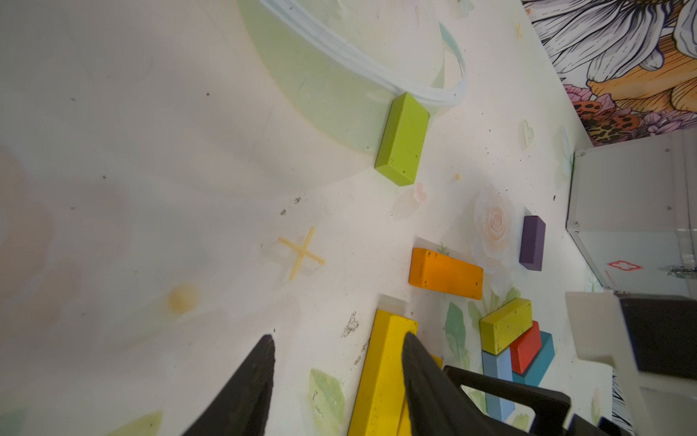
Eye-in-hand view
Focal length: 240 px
> In the wrist view, how should the gripper be shifted to sit in line with the teal block at pixel (533, 374)?
22.3 centimeters right; 19.6 centimeters down
> In the wrist view, how should the gripper be shifted to sit in line with the green block at pixel (398, 159)?
4.1 centimeters right; 3.9 centimeters up
> Fingertips to the purple block at pixel (533, 224), what's the distance?
~32.9 centimeters
